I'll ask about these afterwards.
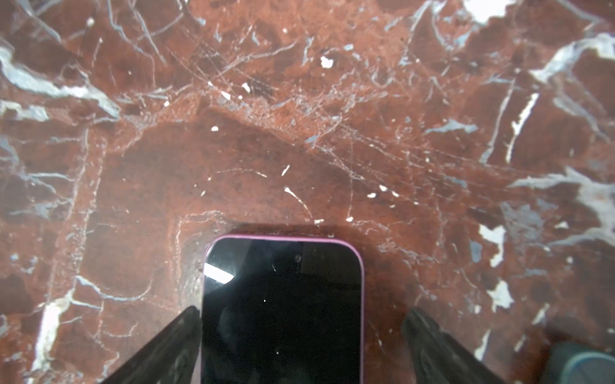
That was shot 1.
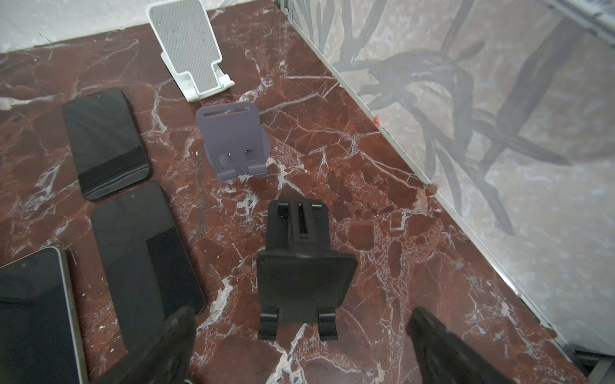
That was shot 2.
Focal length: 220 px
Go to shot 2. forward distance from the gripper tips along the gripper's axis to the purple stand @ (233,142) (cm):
16.7
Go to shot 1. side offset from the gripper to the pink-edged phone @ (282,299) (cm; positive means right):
-0.6
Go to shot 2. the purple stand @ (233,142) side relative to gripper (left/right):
left
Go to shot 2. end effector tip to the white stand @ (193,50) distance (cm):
31.7
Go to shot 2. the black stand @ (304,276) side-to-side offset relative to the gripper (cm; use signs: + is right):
0.5
